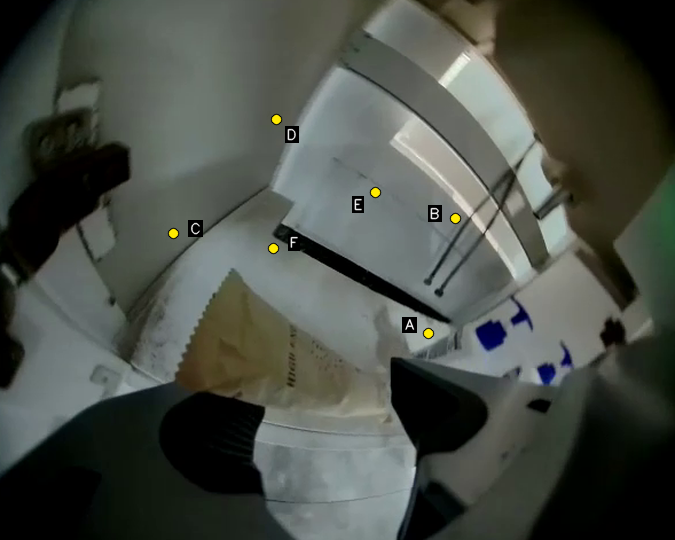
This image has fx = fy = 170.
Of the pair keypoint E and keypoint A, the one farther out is keypoint E.
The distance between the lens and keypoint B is 431 millimetres.
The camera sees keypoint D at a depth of 196 millimetres.
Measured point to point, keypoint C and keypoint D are 205 millimetres apart.
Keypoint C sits 125 millimetres from the camera.
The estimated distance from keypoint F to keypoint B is 481 millimetres.
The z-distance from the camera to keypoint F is 237 millimetres.
